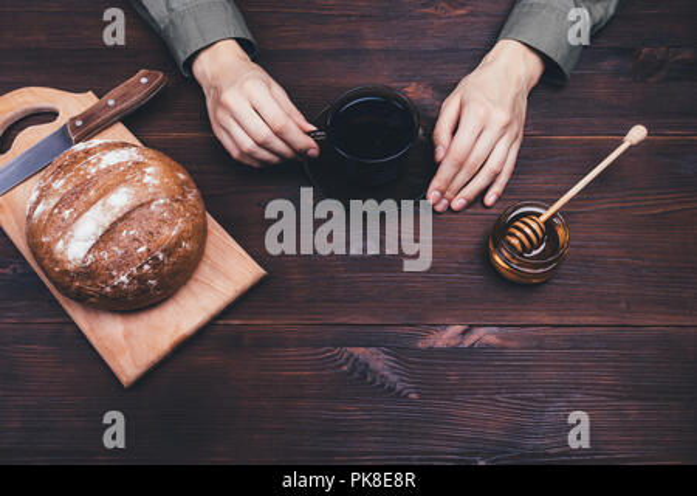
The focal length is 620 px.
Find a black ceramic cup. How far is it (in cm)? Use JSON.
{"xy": [370, 134], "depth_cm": 55.9}
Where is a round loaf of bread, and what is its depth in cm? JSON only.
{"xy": [116, 225], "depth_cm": 55.8}
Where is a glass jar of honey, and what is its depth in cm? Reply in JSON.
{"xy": [533, 259], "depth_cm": 62.3}
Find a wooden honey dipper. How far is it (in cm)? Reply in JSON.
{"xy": [536, 225], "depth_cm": 60.8}
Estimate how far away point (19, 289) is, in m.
0.637
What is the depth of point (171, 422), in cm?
62.2
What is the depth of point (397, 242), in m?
0.644
